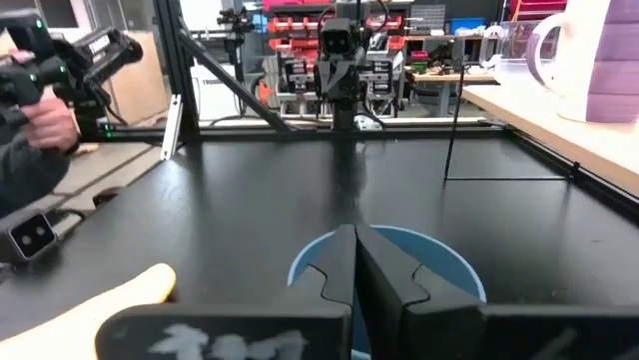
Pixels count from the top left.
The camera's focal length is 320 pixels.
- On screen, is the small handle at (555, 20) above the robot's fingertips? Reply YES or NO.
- YES.
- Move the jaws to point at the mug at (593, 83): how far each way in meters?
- Right by 0.213m, up by 0.038m.
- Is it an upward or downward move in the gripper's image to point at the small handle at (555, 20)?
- Up.
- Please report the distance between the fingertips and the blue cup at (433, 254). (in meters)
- 0.075m.
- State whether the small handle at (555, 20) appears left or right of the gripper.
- Right.
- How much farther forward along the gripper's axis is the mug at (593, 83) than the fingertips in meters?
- 0.179m.
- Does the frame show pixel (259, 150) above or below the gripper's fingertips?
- Above.
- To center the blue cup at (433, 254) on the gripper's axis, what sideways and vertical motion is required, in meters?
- Right by 0.047m, down by 0.037m.
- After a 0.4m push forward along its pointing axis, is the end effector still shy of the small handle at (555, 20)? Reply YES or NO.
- NO.
